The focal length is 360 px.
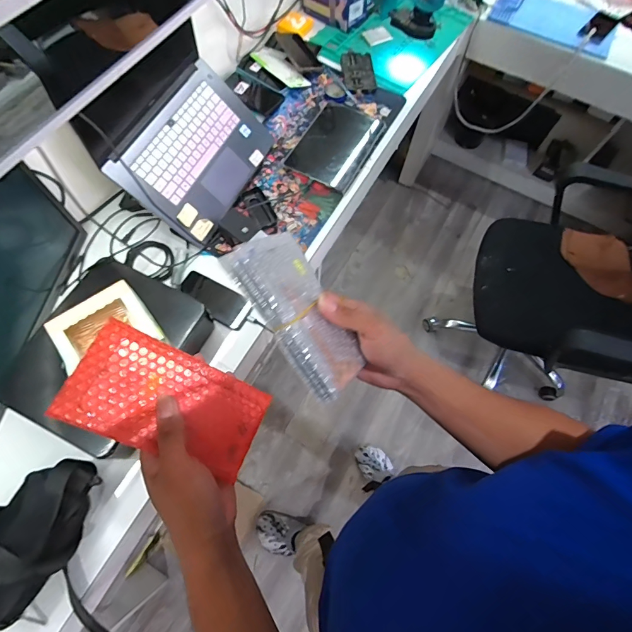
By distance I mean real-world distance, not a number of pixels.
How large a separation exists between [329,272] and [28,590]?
133.0 cm

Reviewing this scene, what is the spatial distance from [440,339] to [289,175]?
0.99 m

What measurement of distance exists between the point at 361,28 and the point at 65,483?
1291mm

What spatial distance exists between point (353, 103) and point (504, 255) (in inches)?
25.06

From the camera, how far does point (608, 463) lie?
0.25 metres

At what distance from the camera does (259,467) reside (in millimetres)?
1334

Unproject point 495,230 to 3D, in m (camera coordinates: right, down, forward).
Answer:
(0.577, -0.275, 1.168)

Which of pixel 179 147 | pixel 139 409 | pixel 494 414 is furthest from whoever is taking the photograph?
pixel 179 147

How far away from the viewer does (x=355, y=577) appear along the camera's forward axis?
0.32m

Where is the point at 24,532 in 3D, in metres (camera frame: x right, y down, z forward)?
(-0.417, 0.309, 0.520)

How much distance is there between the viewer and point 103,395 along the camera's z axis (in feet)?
1.02

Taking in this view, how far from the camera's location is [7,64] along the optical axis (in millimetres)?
1700

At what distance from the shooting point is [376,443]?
4.486ft

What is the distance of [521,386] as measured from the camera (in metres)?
1.45

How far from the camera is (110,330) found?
1.066ft

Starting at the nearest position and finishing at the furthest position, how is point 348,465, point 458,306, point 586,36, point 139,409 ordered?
point 139,409
point 586,36
point 348,465
point 458,306

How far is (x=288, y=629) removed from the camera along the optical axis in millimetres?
1158

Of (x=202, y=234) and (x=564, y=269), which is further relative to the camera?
(x=564, y=269)

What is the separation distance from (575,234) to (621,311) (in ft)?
0.86

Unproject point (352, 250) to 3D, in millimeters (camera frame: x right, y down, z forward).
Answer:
(173, -307, 1705)

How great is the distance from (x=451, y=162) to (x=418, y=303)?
2.525ft

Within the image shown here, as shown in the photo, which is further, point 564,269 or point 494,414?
point 564,269

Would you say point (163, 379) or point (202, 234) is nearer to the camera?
point (163, 379)
